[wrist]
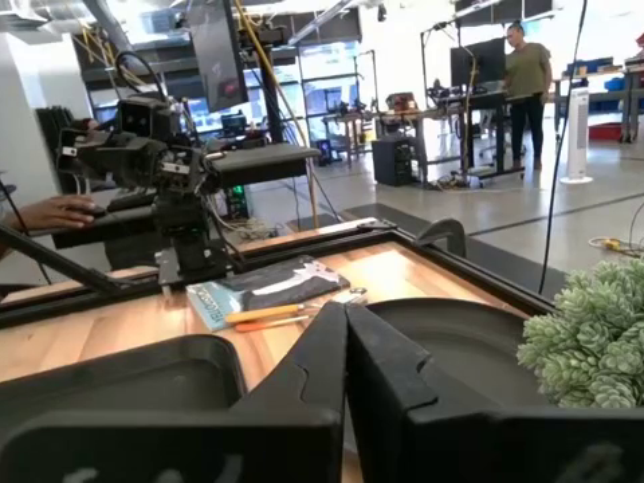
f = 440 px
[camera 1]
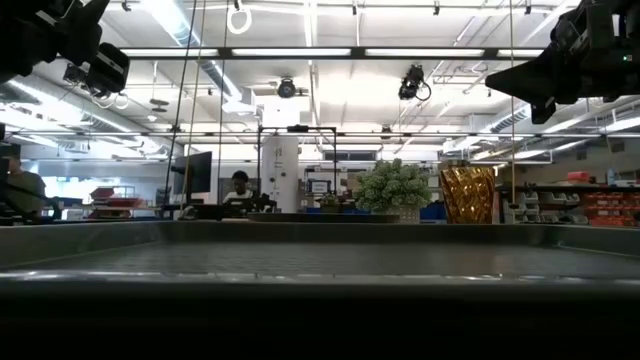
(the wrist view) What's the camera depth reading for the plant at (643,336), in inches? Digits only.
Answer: 9.9
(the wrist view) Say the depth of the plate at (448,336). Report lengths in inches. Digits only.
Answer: 18.8
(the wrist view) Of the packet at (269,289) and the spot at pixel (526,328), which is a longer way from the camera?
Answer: packet at (269,289)
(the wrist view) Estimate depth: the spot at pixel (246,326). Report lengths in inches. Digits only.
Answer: 22.4
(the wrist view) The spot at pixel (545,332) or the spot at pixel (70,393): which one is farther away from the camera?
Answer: spot at pixel (70,393)
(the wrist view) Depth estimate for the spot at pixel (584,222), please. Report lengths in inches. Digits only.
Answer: 134.4
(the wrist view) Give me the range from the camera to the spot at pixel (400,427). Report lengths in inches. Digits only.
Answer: 2.6
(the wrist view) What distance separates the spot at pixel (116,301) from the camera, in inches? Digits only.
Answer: 27.7
